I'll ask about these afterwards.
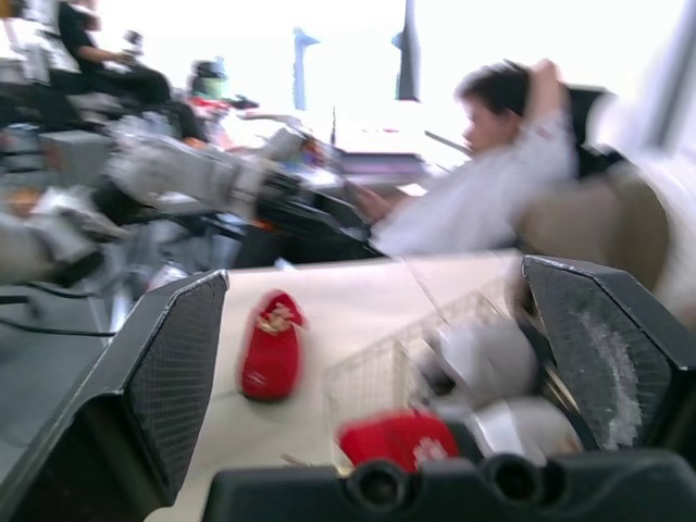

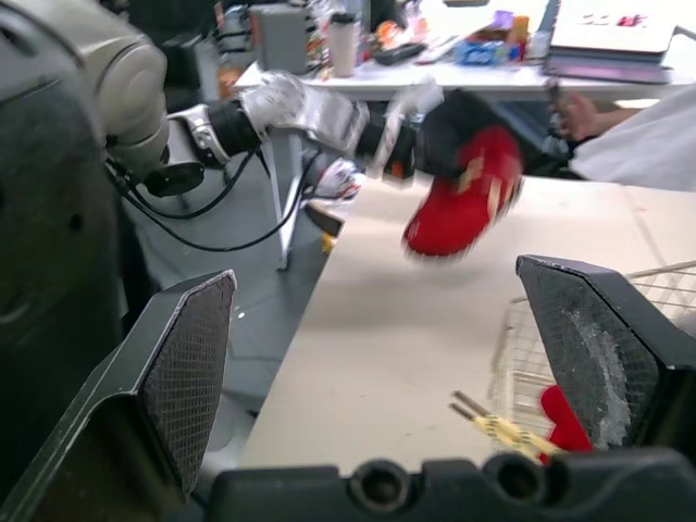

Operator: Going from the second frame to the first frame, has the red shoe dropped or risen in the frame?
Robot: dropped
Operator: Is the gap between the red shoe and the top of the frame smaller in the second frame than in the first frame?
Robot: yes
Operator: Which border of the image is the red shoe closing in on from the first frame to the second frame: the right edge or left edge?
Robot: right edge
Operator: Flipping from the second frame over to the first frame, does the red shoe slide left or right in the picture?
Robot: left
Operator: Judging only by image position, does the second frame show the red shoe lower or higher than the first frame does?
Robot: higher
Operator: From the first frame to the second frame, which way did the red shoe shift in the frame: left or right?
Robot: right
